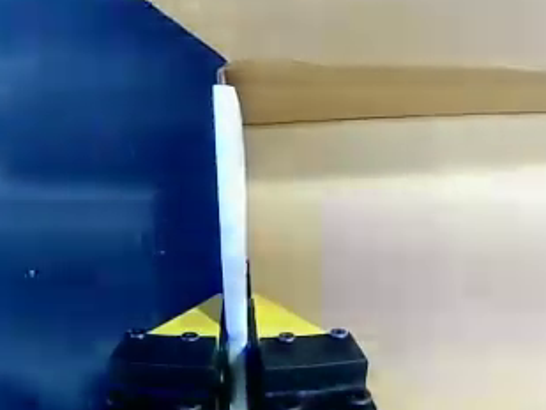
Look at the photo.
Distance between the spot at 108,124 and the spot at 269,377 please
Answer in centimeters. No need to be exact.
10 cm

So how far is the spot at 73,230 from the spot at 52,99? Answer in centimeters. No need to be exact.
5 cm

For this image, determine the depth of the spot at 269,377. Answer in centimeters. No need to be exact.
7 cm

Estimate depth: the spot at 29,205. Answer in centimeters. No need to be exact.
12 cm

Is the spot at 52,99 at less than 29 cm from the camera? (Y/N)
Y

